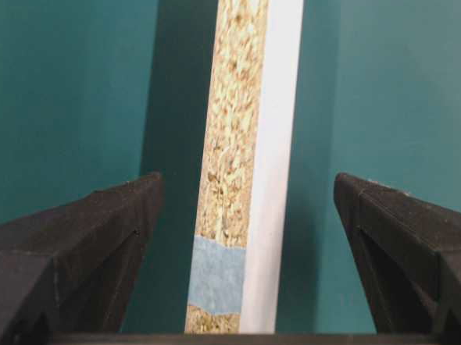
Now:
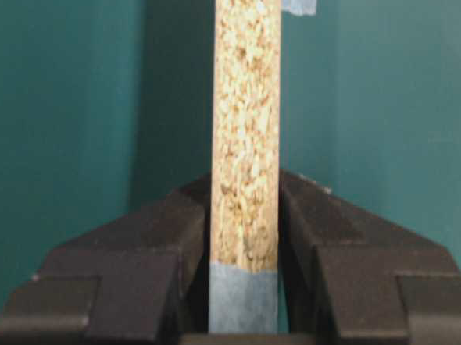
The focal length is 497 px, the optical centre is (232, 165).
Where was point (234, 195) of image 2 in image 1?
[218, 182]
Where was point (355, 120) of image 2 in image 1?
[331, 122]
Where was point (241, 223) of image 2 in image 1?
[221, 205]
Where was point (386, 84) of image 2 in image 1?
[358, 90]
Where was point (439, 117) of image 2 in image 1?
[405, 119]
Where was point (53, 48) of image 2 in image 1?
[63, 60]
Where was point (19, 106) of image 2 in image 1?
[32, 113]
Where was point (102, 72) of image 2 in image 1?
[107, 82]
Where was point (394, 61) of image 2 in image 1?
[365, 70]
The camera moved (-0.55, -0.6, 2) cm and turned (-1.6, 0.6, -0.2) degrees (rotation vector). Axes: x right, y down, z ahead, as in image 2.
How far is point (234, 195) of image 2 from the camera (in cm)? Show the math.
In image 1: (218, 182)
Lens distortion: small
With the camera's turn undone = (218, 182) rotated by (1.6, -0.6, 0.2) degrees = (213, 168)
Shift in y = 168 − 195 = -27 px
Pixels from centre = 168 − 165 = 3 px
Depth = (focal length × move down − pixels from centre × move ahead) / shift = (497 × (-0.6) − 3 × 2) / (-27) = (-298.2 − 6) / (-27) = -304.2 / (-27) = 11.3 cm
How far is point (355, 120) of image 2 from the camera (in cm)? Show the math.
In image 1: (331, 122)
Lens distortion: small
With the camera's turn undone = (331, 122) rotated by (1.6, -0.6, 0.2) degrees = (326, 108)
Shift in x = 326 − 355 = -29 px
Pixels from centre = 326 − 232 = 94 px
Depth = (focal length × move right − pixels from centre × move ahead) / shift = (497 × (-0.55) − 94 × 2) / (-29) = (-273.35 − 188) / (-29) = -461.35 / (-29) = 15.9 cm
